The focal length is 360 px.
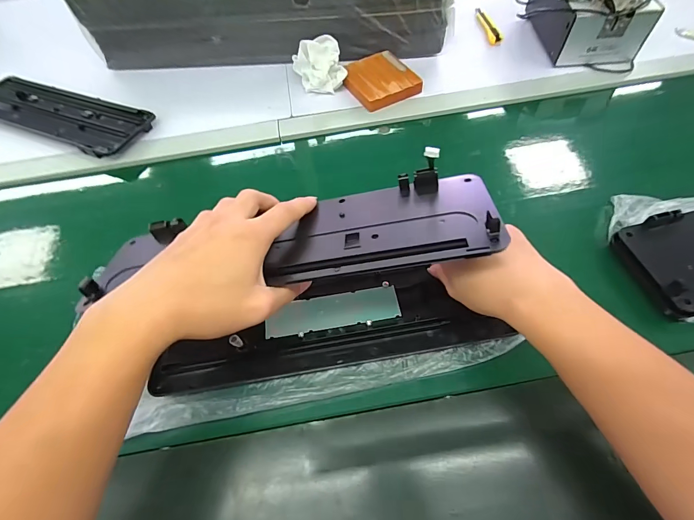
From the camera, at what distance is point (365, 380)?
33.5cm

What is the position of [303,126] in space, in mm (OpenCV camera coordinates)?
(-67, -208, 555)

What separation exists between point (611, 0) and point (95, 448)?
77.4cm

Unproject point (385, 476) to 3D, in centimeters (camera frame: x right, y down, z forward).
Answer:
(3.2, 17.9, 29.5)

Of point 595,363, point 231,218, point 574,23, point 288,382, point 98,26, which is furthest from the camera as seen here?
point 98,26

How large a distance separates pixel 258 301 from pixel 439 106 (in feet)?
1.506

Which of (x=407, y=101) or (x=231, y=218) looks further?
(x=407, y=101)

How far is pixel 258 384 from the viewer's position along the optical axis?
13.76 inches

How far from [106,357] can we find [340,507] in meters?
0.213

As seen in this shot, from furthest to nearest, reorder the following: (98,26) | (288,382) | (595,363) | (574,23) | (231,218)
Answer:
(98,26) → (574,23) → (288,382) → (231,218) → (595,363)

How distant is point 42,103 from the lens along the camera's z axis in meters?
0.596

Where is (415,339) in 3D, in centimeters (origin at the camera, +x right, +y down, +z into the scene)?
(6.9, 8.0, 35.9)

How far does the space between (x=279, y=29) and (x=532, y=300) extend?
59.9 centimetres

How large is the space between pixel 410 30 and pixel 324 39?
0.470 ft

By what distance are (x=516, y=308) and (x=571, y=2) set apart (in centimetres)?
54.6

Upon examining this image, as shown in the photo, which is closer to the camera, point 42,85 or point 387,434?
point 387,434

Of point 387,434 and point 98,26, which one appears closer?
point 387,434

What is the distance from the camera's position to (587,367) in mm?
230

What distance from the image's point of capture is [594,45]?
1.828 feet

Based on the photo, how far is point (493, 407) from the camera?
0.319m

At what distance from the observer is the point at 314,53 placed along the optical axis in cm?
53.4

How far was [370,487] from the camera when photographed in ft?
0.957

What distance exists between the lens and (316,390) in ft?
1.095
